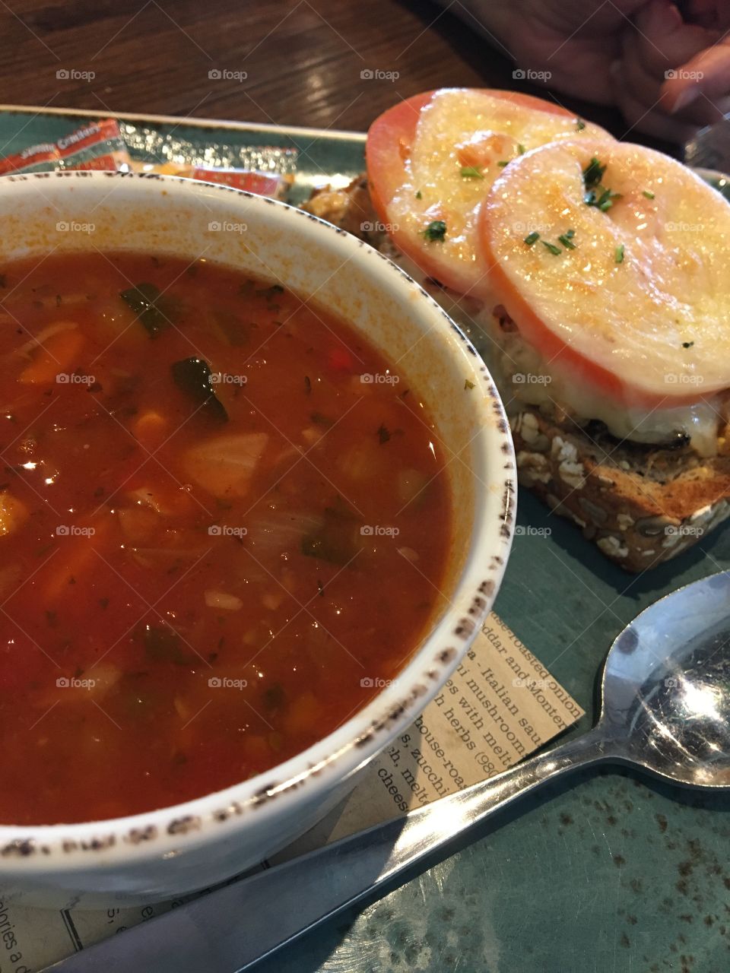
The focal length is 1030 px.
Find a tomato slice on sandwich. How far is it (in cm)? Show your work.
Pixel: (454, 170)
Opposite edges: (395, 244), (516, 94)
Size in pixels = √((516 - 395)² + (244 - 94)²) = 193 px
True size ≈ 5.0 cm
Depth = focal length · true size / size in pixels = 1030 · 5.0 / 193 = 26.7 cm
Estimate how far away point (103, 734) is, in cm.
16.3
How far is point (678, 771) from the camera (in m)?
0.207
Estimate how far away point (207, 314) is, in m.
0.207
